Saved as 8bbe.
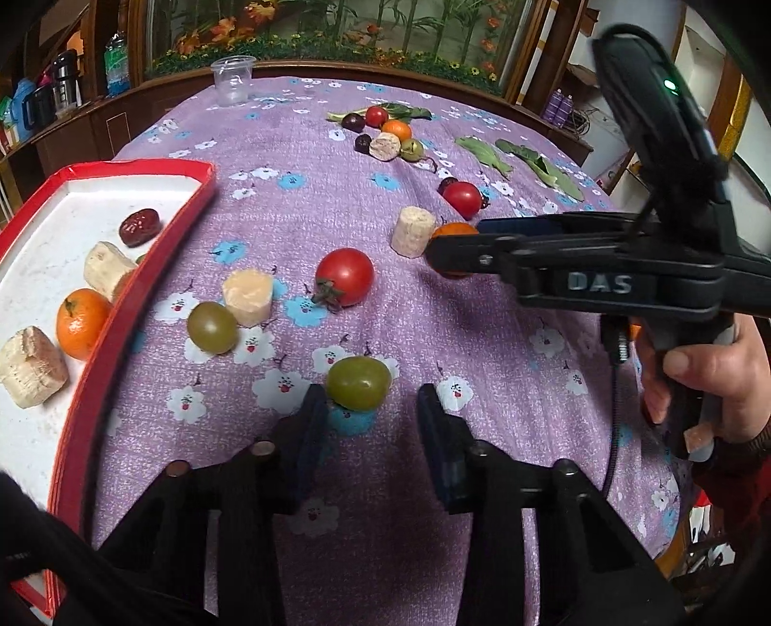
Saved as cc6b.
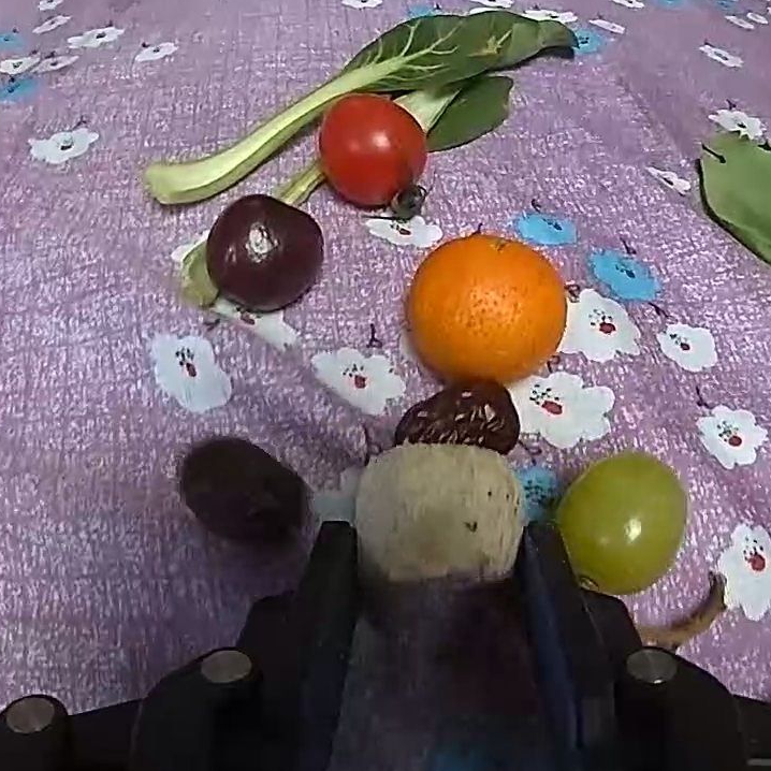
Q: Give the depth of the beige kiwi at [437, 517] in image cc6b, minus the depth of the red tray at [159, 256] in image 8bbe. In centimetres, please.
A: -2.2 centimeters.
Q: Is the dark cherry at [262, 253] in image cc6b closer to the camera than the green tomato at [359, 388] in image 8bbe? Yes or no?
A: No.
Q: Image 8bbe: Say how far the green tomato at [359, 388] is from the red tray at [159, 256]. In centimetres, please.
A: 12.7 centimeters.
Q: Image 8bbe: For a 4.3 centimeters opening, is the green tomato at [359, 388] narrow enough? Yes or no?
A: Yes.
